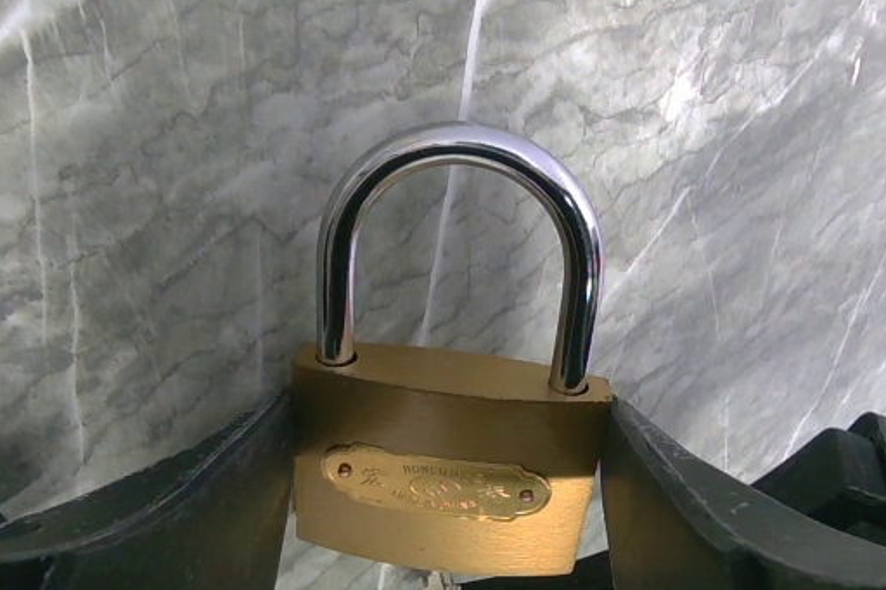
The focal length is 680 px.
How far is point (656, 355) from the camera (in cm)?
22.8
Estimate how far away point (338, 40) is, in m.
0.13
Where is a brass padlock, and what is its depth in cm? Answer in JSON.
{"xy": [449, 461], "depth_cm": 14.0}
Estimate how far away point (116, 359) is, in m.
0.13
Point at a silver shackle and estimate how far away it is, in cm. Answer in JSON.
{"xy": [449, 144], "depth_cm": 11.5}
